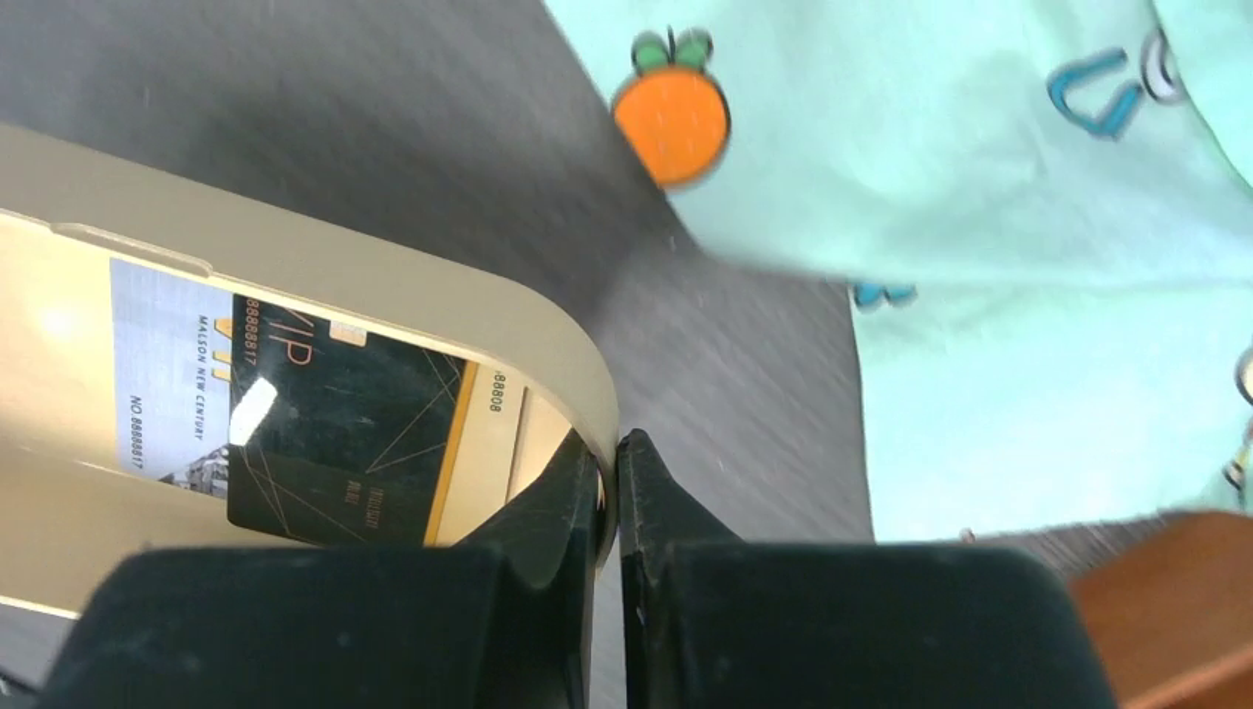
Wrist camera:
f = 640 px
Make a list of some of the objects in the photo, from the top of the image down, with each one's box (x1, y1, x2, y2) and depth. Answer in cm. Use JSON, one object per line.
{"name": "mint green cloth", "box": [547, 0, 1253, 287], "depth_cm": 17.2}
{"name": "mint green cloth", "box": [853, 285, 1253, 542], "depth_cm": 21.7}
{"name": "black card", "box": [228, 295, 465, 544], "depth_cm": 16.8}

